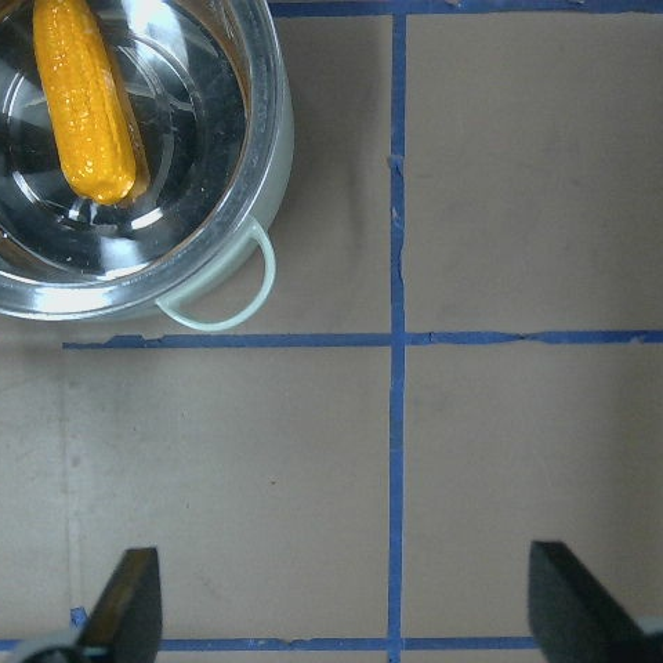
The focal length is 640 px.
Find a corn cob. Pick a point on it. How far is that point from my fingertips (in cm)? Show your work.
Where the fingertips would meet: pixel (341, 567), depth ≈ 16.0 cm
Corn cob: pixel (104, 166), depth ≈ 38.0 cm
Ahead = object depth - fingertip depth = 38.0 - 16.0 = 22.0 cm
Right of the fingertips ≈ -12.7 cm
Down from the fingertips ≈ -15.6 cm
Distance = √(ahead² + right² + down²) = √(22.0² + (-12.7)² + (-15.6)²) = 29.8 cm
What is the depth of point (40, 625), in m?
0.489
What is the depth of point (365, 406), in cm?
47.3
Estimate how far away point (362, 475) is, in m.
0.478
